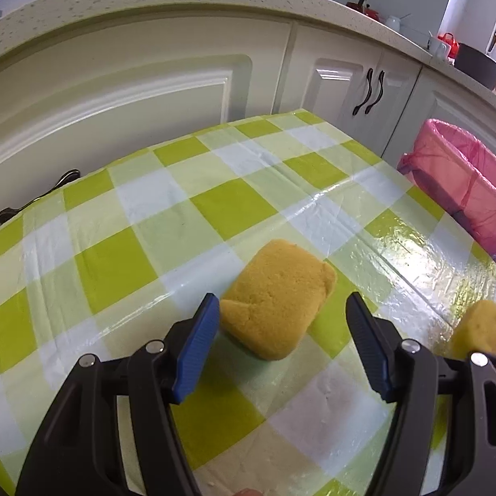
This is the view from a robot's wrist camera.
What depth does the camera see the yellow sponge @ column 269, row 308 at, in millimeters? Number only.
127
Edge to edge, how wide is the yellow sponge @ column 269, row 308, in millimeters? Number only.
47
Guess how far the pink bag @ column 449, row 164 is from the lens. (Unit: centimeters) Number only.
26.7
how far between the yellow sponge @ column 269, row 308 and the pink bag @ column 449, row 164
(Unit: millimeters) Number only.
298
